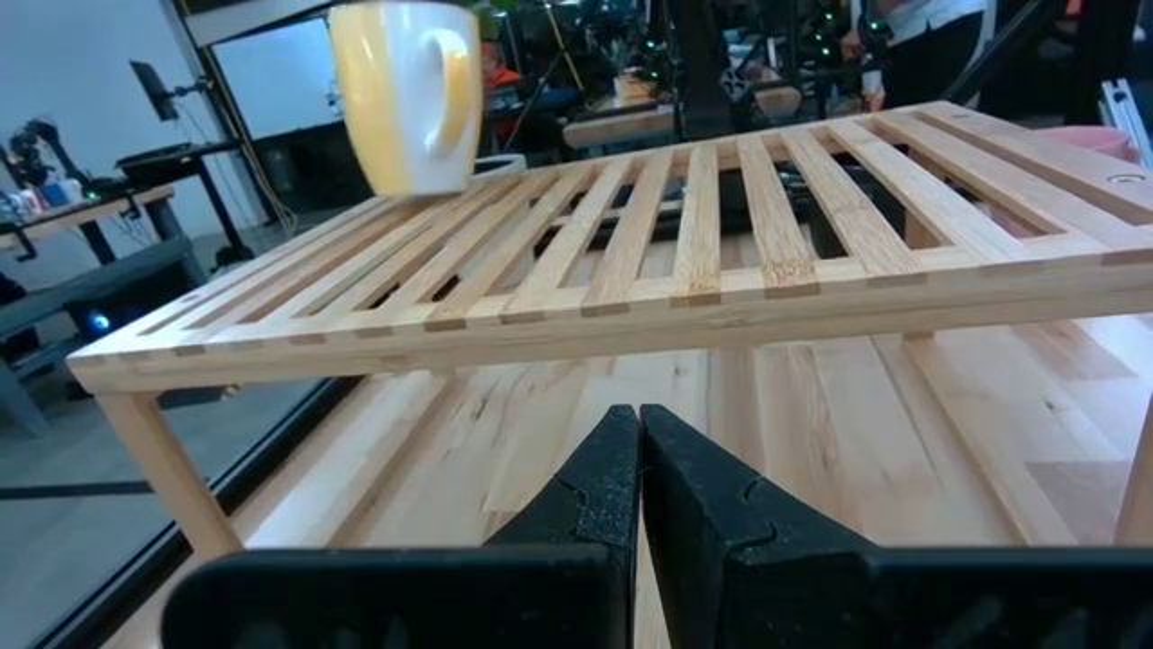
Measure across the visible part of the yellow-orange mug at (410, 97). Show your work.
Real size ~ 8.4 cm
Endpoints: (340, 103), (482, 91)
Size in the image = sqrt((482 - 340)**2 + (103 - 91)**2) = 143 px
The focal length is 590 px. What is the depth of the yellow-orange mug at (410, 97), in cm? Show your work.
Depth = focal length * real size / size in the image = 590 * 8.4 / 143 = 34.7 cm
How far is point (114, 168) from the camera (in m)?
3.56
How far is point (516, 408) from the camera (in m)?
0.49
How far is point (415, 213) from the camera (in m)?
0.37
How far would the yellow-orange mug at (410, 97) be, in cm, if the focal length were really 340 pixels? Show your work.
Depth = focal length * real size / size in the image = 340 * 8.4 / 143 = 20.0 cm
